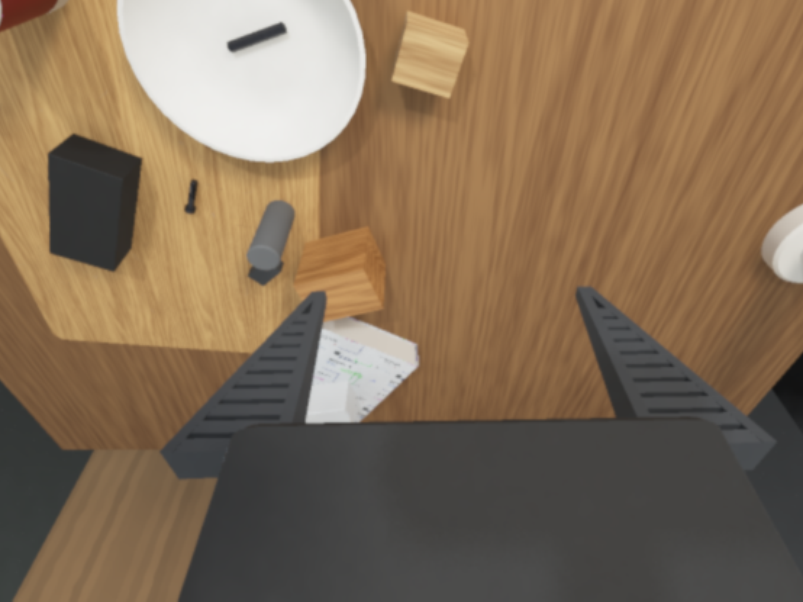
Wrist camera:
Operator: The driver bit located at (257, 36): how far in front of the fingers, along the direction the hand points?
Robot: 0.22 metres
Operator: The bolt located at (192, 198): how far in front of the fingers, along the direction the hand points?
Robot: 0.22 metres
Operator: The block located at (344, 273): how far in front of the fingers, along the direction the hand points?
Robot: 0.17 metres
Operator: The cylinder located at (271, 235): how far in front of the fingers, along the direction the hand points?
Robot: 0.18 metres
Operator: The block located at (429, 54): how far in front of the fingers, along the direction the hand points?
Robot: 0.20 metres
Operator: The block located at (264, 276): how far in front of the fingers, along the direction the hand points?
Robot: 0.22 metres
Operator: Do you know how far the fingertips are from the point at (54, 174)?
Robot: 0.35 metres
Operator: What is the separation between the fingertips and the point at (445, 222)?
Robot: 0.27 metres
